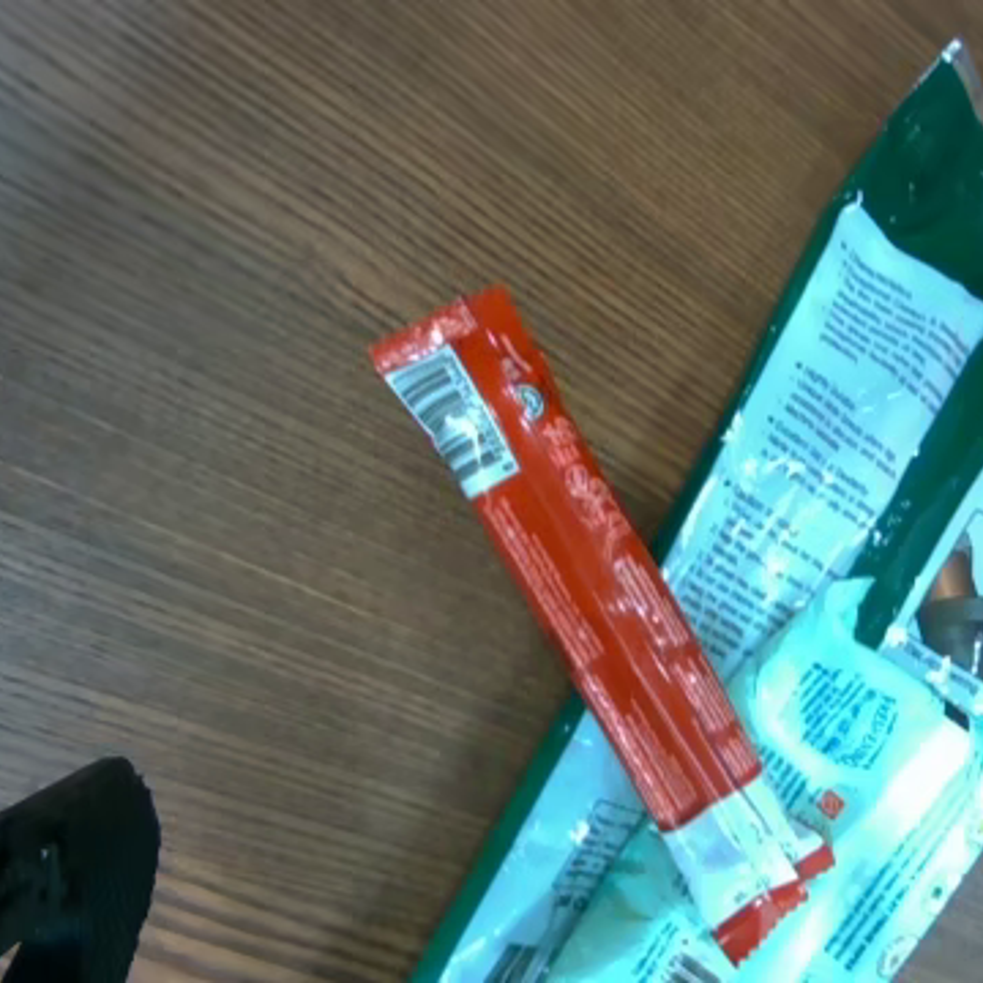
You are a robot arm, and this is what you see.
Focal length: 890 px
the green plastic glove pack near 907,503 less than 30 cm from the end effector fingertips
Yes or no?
Yes.
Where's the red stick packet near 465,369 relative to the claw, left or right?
Left.
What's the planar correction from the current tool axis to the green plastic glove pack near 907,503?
Right: 7.6 cm, down: 3.1 cm.
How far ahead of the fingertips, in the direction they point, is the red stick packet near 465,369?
~11.3 cm.
